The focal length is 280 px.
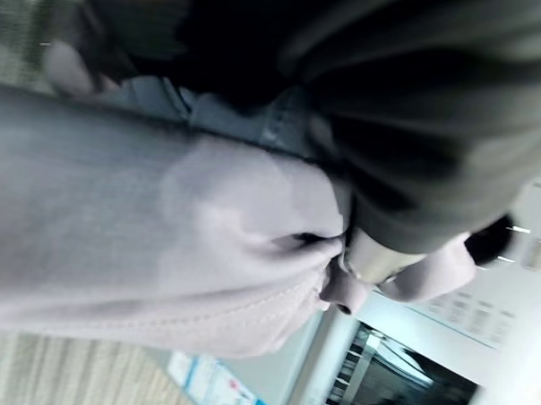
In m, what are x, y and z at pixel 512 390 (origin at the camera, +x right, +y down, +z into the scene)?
(0.183, 0.142, 0.197)

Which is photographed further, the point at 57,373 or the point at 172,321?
the point at 57,373

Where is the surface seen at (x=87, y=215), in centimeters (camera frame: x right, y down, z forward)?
(-5.8, 0.4, 9.0)

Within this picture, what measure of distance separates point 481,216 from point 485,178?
0.014 meters

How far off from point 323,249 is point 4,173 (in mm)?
97

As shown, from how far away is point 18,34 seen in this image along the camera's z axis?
45.2cm

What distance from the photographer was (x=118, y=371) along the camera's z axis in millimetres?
879

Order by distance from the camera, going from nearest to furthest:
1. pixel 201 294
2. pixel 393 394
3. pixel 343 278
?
pixel 201 294 < pixel 343 278 < pixel 393 394

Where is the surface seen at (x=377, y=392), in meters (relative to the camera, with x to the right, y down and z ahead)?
(0.083, 0.147, 0.207)

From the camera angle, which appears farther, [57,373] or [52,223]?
[57,373]

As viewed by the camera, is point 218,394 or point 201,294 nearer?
point 201,294

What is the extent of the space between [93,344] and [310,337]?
81.0cm

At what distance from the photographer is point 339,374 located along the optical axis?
21.8 centimetres

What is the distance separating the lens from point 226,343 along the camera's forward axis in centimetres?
8.6

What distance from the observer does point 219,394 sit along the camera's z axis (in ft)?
0.888

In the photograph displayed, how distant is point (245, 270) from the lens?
0.233ft

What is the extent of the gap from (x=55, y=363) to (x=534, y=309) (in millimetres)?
963

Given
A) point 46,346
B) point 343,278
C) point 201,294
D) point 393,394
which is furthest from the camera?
point 46,346

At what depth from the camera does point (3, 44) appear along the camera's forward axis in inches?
17.45

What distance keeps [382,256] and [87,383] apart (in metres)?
1.052

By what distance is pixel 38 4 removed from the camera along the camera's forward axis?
0.455 metres

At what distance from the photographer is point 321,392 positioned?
0.732ft

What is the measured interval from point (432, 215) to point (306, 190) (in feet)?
0.095
